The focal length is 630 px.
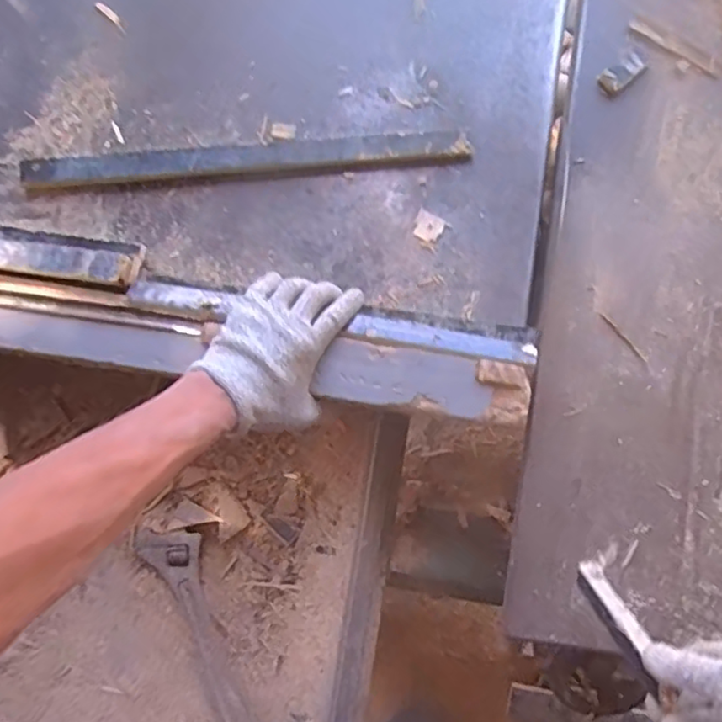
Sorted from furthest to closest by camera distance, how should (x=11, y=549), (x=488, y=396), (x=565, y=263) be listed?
(x=565, y=263) > (x=488, y=396) > (x=11, y=549)

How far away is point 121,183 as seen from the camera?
0.734m

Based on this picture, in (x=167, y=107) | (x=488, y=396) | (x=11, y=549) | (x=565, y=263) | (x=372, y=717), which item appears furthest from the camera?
(x=372, y=717)

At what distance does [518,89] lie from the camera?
69.3 cm

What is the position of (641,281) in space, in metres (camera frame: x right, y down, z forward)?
(0.299, -0.084, 0.653)

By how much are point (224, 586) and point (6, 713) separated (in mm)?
273

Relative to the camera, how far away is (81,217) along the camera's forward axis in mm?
740

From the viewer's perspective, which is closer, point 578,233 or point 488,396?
point 488,396

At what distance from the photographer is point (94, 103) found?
76.4cm

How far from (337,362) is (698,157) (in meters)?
0.448

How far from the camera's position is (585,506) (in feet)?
2.055

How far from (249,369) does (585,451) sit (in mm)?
343

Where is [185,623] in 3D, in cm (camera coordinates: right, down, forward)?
(-19.6, 29.8, 73.7)

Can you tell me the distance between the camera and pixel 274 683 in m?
0.703

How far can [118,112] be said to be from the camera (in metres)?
0.759

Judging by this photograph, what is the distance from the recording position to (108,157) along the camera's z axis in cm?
73.9

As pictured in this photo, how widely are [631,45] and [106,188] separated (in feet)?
2.001

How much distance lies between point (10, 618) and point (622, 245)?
2.018 ft

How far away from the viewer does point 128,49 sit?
0.767 metres

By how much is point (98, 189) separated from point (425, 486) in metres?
0.805

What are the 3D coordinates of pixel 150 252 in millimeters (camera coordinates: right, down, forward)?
(-230, -120, 719)

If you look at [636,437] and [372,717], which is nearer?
[636,437]

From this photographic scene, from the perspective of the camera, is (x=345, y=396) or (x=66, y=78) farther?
(x=66, y=78)
